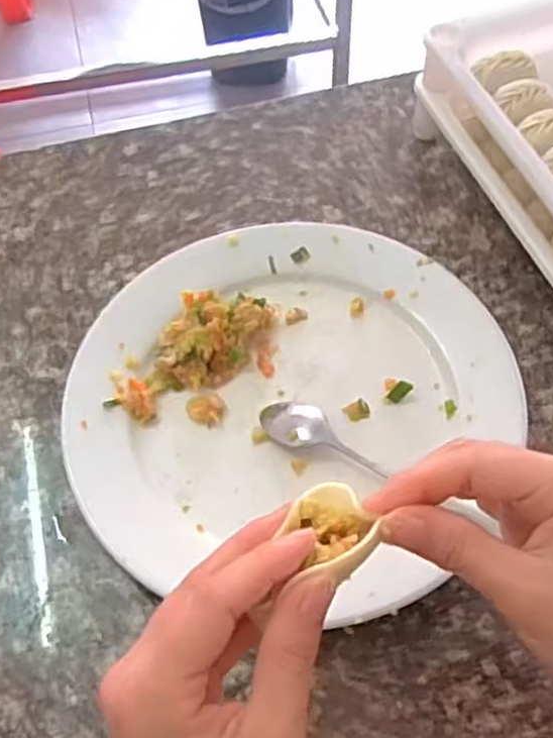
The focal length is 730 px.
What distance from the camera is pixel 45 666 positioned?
0.357 meters

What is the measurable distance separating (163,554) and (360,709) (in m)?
0.120

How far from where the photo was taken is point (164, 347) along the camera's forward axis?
431mm

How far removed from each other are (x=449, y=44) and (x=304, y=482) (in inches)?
11.78

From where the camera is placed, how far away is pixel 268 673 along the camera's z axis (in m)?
0.237

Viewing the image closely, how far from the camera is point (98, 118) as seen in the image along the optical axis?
66.09 inches

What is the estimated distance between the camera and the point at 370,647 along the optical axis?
0.355m

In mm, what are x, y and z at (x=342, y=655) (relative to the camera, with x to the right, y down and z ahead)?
(32, 140, 354)

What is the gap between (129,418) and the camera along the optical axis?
40.9cm

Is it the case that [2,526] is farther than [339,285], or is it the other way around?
[339,285]

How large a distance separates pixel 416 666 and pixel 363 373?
16.2 centimetres

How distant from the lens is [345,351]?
43.6 cm

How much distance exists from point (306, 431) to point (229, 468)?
46 mm

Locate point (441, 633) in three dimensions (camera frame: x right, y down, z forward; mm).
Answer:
(81, 130, 358)

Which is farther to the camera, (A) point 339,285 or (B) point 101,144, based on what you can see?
(B) point 101,144

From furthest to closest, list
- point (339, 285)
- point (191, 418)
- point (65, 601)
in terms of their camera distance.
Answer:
1. point (339, 285)
2. point (191, 418)
3. point (65, 601)

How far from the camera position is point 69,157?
548 millimetres

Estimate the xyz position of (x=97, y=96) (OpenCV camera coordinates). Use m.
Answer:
(-0.417, -0.634, 1.722)

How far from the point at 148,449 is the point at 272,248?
0.152 meters

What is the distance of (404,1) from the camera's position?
103.61 inches

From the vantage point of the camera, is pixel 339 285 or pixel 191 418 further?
pixel 339 285

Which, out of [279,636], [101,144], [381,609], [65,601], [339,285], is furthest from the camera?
[101,144]

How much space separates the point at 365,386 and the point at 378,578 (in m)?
0.118
